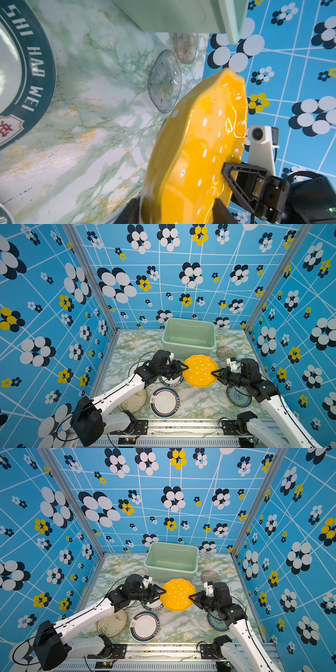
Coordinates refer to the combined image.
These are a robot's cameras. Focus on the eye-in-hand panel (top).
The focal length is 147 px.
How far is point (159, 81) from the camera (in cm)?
39.5
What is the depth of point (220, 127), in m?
0.194
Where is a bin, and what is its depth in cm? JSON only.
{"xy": [183, 15], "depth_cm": 22.5}
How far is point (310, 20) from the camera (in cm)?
52.6
